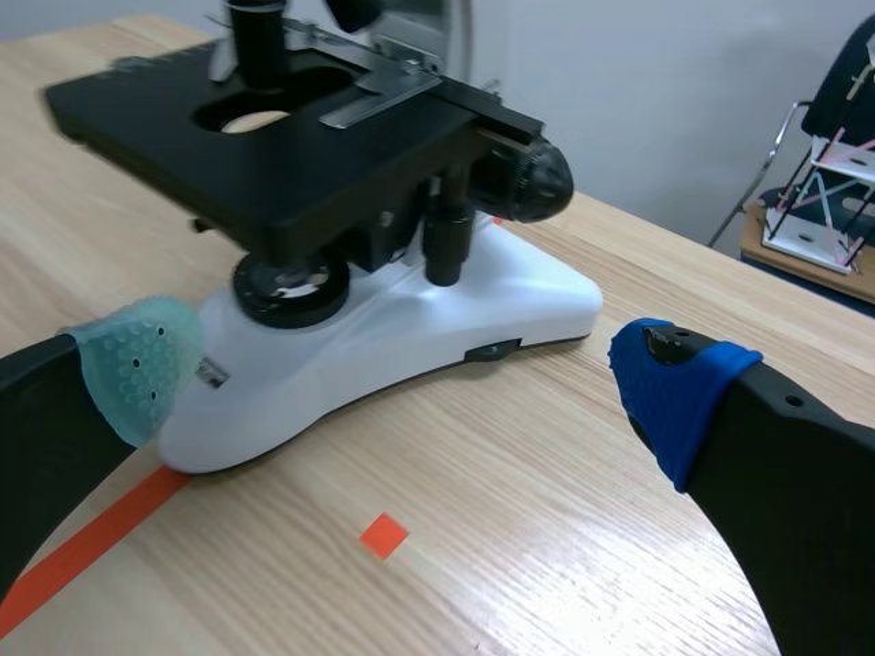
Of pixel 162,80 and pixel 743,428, pixel 162,80 is lower.
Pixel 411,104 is 18.5 centimeters above the table.
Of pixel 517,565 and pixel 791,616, pixel 517,565 is lower.
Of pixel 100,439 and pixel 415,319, pixel 415,319 is lower.
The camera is 28.9 centimeters above the table.
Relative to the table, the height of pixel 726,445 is 21.7 centimeters.
